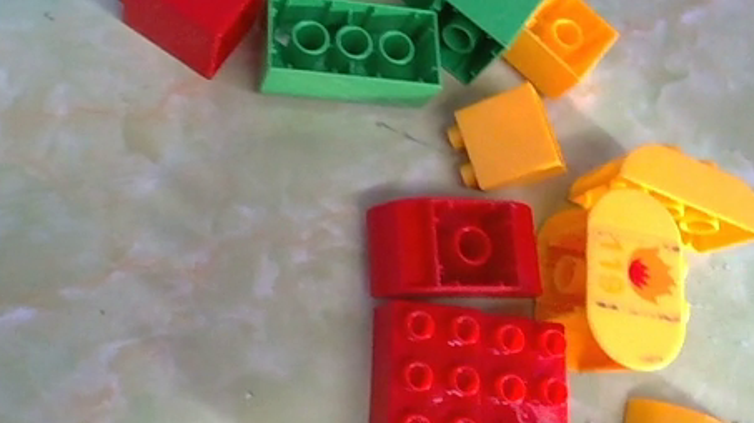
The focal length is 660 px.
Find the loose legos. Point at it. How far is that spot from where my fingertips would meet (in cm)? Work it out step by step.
Where the fingertips would meet: pixel (302, 420), depth ≈ 9.5 cm
Loose legos: pixel (451, 247), depth ≈ 22.0 cm
Ahead = object depth − fingertip depth = 22.0 − 9.5 = 12.5 cm
Right of the fingertips ≈ 5.2 cm
Down from the fingertips ≈ -1.9 cm
Total distance = √(ahead² + right² + down²) = √(12.5² + 5.2² + (-1.9)²) = 13.7 cm
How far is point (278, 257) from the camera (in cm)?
22.8
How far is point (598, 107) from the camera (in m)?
0.28
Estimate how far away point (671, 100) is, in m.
0.29
